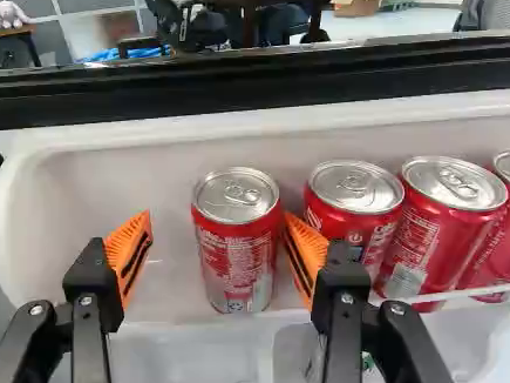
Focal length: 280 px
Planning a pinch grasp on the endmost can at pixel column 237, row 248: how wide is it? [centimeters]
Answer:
Probably around 5.3 centimeters.
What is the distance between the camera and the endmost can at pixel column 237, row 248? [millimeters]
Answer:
Roughly 166 millimeters.
